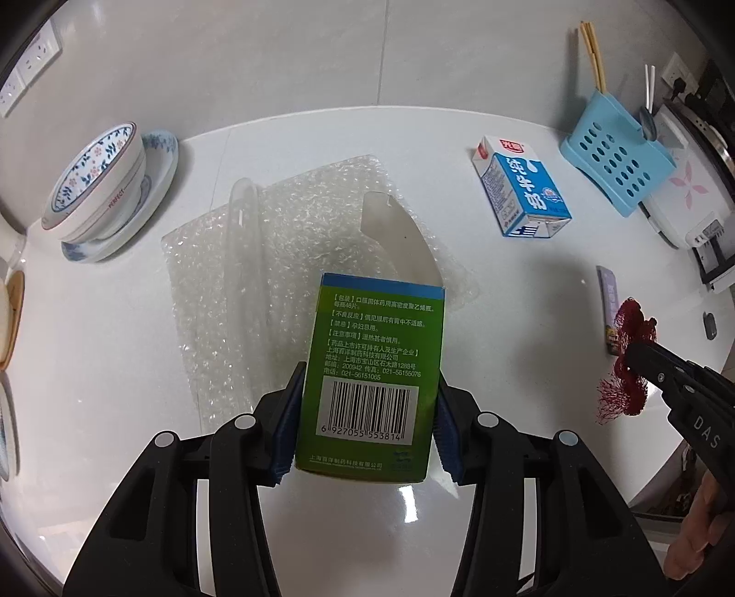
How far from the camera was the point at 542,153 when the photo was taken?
12.06 inches

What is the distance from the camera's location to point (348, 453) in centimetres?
8.5

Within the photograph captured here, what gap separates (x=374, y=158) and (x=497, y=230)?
0.476ft

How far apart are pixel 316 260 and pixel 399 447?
167mm

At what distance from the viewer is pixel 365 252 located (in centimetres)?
22.7

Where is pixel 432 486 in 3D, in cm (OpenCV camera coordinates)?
(4.8, 13.2, 16.8)

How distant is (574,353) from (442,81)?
0.353 m

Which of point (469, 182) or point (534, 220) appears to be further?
point (469, 182)

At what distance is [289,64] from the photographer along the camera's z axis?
228mm

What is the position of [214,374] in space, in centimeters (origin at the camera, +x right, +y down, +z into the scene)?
(-11.3, 5.4, 18.7)

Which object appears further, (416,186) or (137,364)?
(416,186)

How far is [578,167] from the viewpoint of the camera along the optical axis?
30.8cm

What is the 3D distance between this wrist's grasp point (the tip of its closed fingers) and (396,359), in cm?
3.9

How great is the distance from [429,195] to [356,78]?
18.3 cm

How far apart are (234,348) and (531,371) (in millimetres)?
236

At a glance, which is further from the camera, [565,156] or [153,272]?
[565,156]

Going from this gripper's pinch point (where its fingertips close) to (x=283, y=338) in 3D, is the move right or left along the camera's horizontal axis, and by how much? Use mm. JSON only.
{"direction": "left", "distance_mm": 59}

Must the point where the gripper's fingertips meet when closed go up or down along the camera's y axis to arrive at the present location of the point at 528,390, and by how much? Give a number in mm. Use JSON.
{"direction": "down", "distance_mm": 37}

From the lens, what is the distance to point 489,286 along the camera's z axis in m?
0.224

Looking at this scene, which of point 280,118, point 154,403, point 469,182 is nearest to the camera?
point 154,403

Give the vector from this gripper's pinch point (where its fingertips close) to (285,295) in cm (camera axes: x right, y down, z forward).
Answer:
(-6.1, -4.0, 8.1)

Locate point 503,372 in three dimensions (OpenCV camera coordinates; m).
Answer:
(0.109, 0.055, 0.199)

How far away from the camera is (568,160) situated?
30.8cm

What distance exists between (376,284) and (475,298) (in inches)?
5.68

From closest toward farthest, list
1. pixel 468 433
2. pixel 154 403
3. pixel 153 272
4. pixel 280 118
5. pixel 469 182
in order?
pixel 468 433, pixel 154 403, pixel 153 272, pixel 469 182, pixel 280 118

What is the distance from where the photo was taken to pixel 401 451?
0.086 meters

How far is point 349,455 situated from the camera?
0.278 feet
